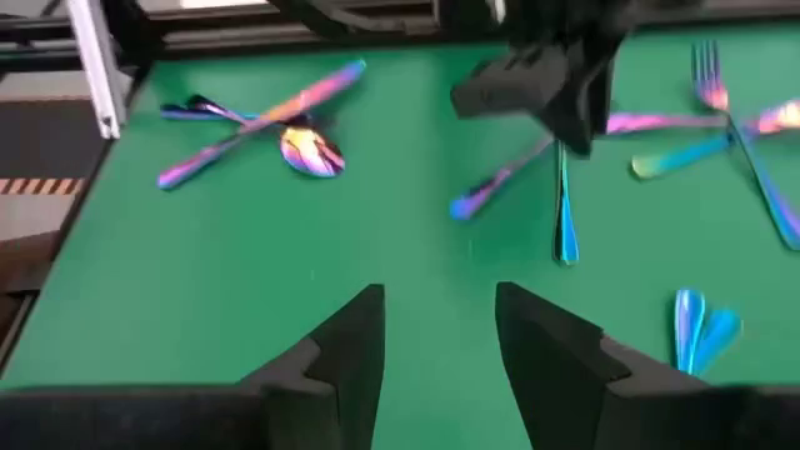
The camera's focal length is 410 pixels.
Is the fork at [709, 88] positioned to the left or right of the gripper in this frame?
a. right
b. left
a
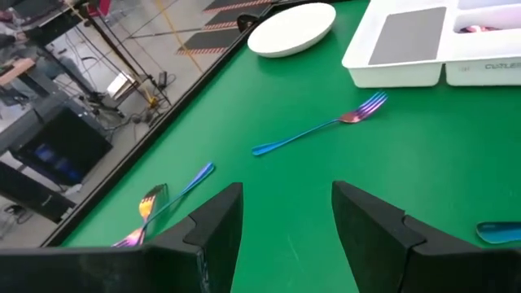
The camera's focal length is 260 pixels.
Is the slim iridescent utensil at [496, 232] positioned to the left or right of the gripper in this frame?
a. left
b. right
b
